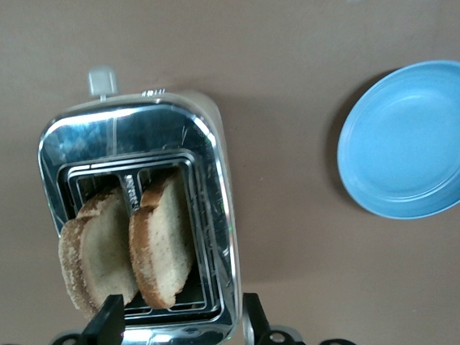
(1) If a conveyor moved the toaster sideways until it reached the gripper, would it carry the toaster right or left in the camera image?
(A) left (B) right
Solution: B
(2) If the camera panned left, would the toaster's distance from the centre of the view grow?
(A) yes (B) no
Solution: B
(3) To drag the blue plate at (399, 138) toward the centre of the photo, which way should it be pulled, right or left?
(A) right (B) left
Solution: B
